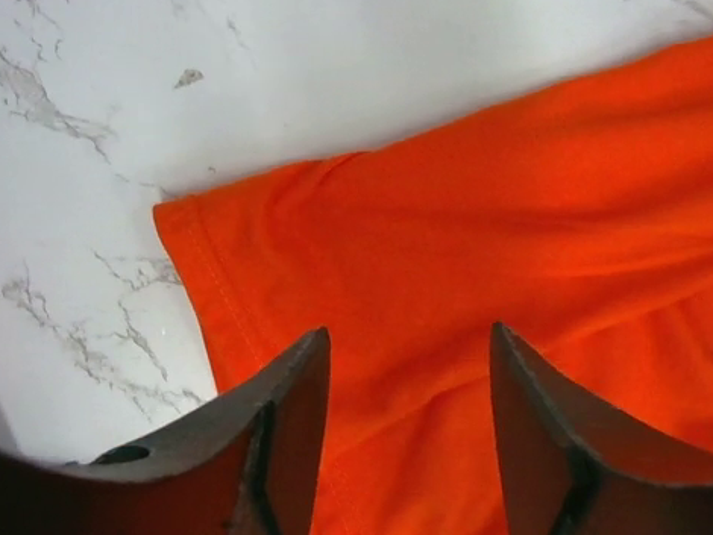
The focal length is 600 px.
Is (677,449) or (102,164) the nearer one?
(677,449)

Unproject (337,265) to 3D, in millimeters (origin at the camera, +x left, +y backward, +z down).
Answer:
(7, -248, -1)

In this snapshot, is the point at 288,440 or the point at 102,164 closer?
the point at 288,440

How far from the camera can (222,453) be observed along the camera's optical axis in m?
0.075

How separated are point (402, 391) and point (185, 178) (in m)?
0.127

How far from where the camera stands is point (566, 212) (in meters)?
0.245

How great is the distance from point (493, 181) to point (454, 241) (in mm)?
30

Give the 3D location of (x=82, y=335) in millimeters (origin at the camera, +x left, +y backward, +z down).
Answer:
(114, -260, 29)

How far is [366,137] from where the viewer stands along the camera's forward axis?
0.813 feet

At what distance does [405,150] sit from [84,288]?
145 mm

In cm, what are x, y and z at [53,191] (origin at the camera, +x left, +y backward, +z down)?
(12.2, -25.1, -3.1)

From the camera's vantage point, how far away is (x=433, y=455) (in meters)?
0.261

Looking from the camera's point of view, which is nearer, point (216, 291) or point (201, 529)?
point (201, 529)

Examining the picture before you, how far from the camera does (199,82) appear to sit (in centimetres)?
24.6

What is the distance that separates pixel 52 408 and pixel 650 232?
26.6 centimetres

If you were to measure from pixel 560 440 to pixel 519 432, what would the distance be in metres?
0.027

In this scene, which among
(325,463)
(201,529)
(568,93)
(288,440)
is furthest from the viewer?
(325,463)

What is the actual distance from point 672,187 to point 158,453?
0.238 metres

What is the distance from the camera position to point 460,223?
246 mm

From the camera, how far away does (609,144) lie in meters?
0.241

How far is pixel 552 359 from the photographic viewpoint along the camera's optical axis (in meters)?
0.256

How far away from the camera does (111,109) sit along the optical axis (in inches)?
9.73

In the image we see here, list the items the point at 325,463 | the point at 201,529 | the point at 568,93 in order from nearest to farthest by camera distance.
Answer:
the point at 201,529
the point at 568,93
the point at 325,463
